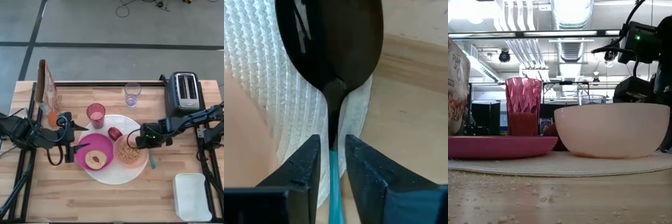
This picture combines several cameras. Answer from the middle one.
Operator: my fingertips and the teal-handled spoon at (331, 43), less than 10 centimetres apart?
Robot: Yep.
